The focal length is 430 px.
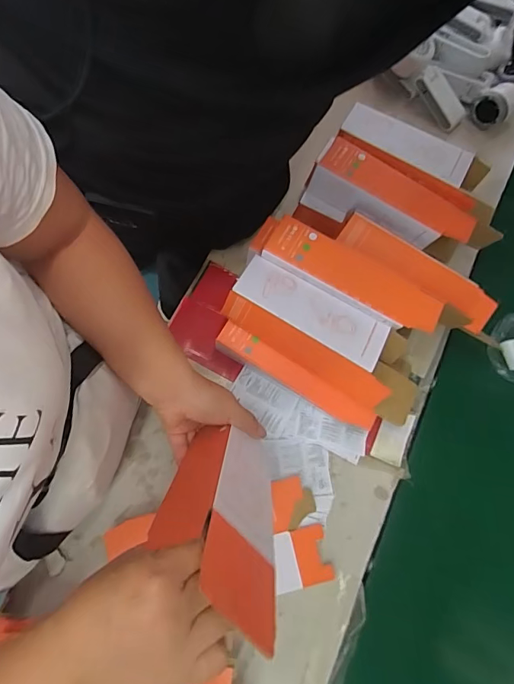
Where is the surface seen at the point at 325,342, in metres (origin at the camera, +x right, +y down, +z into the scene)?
(0.072, -0.002, 0.482)

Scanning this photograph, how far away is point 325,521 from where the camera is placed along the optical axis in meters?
0.54

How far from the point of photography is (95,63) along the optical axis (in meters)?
0.28

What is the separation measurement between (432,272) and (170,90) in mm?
366

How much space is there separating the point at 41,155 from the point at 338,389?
39.4 cm

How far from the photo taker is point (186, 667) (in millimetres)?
270

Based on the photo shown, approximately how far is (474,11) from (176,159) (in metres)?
0.67

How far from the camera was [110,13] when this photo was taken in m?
0.27

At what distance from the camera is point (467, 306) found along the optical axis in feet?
1.77

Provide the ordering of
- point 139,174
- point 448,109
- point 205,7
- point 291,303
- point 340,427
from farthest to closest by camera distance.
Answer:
point 448,109
point 340,427
point 291,303
point 139,174
point 205,7

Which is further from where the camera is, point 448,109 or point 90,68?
point 448,109

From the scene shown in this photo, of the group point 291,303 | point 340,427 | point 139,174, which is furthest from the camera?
point 340,427

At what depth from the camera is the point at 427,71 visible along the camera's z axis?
691 mm

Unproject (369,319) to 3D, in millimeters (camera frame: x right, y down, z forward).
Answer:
(125, -30, 507)

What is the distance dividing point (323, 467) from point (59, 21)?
52.8 cm

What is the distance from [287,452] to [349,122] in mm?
449

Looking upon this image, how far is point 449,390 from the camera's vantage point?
1.15 meters

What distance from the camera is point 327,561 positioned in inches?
20.87

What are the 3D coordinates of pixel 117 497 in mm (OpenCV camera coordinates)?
(-168, 182, 516)

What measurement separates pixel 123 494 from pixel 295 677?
10.30 inches

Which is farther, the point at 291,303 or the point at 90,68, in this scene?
the point at 291,303

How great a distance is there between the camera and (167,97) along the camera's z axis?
11.87 inches

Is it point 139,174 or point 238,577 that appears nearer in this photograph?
point 238,577
